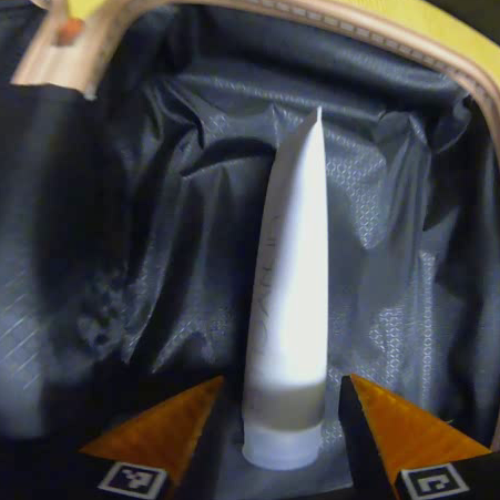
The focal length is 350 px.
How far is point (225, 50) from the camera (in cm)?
15.4
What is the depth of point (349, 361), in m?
0.184
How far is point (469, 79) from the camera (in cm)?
17.5
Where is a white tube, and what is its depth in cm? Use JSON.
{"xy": [285, 374], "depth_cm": 12.1}
